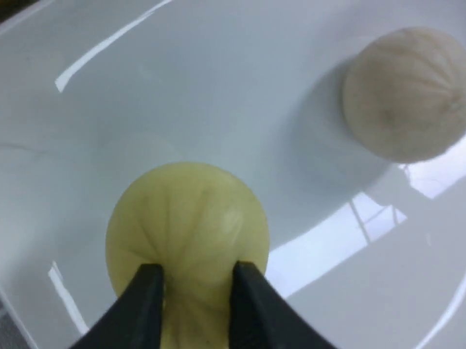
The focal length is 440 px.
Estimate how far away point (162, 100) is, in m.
0.175
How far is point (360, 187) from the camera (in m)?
0.207
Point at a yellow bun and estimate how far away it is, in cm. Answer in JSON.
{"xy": [188, 224], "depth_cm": 10.8}
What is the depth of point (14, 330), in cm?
18.4
